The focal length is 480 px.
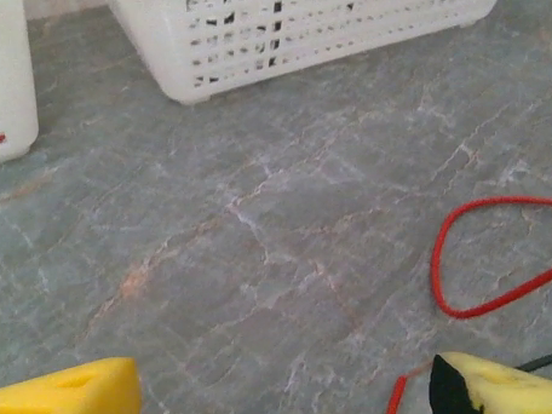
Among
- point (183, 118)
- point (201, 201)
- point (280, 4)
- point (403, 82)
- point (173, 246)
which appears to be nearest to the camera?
point (173, 246)

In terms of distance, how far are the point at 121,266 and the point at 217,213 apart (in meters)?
0.054

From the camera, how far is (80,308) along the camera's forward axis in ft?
0.677

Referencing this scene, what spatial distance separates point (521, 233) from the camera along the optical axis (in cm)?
22.8

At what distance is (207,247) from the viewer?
0.229 meters

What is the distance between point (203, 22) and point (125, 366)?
21.8 cm

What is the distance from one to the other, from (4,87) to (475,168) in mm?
254

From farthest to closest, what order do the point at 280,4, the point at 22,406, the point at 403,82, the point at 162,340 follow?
the point at 403,82 > the point at 280,4 > the point at 162,340 > the point at 22,406

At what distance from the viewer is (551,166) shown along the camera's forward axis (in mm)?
263

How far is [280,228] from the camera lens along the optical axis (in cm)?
23.6

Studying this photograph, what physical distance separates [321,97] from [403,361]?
192 mm

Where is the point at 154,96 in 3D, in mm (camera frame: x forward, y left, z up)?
(329, 84, 77)

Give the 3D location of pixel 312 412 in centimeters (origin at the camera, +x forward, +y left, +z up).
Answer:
(17.1, -1.3, -7.4)

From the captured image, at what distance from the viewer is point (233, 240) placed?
23.1 centimetres

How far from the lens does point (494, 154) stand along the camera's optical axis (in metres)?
0.272

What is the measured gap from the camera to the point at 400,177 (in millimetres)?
261

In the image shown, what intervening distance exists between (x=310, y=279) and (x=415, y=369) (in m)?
0.058

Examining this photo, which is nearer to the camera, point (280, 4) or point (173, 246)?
point (173, 246)

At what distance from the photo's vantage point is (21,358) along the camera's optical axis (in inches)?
7.48

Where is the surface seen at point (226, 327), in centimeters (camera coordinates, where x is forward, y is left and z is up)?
(19.7, 2.0, -5.0)

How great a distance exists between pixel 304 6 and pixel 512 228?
172 millimetres

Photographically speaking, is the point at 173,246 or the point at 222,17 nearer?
the point at 173,246

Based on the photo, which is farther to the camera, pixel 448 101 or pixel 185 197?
pixel 448 101
